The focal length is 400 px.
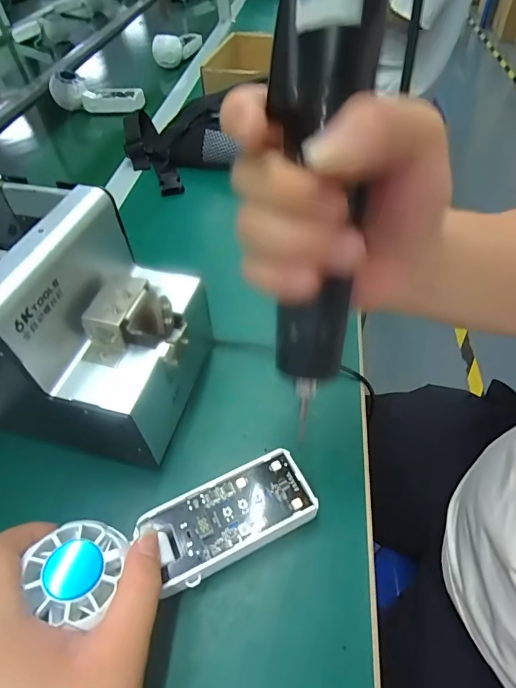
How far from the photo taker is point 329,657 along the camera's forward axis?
0.723 feet

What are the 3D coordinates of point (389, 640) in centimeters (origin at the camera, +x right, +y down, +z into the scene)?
(13.0, 29.3, 39.7)

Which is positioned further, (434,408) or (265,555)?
(434,408)

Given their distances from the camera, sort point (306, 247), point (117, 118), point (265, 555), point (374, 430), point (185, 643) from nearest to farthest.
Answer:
point (306, 247), point (185, 643), point (265, 555), point (374, 430), point (117, 118)

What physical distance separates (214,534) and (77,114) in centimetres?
85.1

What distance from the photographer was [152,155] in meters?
0.58

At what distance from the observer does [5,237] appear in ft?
0.96

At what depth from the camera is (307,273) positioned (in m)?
0.16

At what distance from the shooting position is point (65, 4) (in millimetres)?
1321

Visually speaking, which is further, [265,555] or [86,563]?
[265,555]

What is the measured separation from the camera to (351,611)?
24.1cm

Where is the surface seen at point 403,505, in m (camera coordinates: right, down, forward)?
(0.179, 0.200, 0.495)

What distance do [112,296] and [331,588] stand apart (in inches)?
9.09

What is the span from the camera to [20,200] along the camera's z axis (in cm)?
28.7

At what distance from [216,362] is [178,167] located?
361 millimetres

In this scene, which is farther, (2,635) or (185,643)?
(185,643)

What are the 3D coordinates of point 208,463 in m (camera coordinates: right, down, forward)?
(-0.037, 0.089, 0.299)

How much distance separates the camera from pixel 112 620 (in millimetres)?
190

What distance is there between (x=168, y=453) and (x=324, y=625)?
15.0 cm

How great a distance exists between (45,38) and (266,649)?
1.52m

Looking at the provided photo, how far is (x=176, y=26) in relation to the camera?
1.49 meters

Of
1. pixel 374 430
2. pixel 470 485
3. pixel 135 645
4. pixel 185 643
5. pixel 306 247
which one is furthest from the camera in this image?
pixel 374 430

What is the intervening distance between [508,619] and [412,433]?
0.839 ft
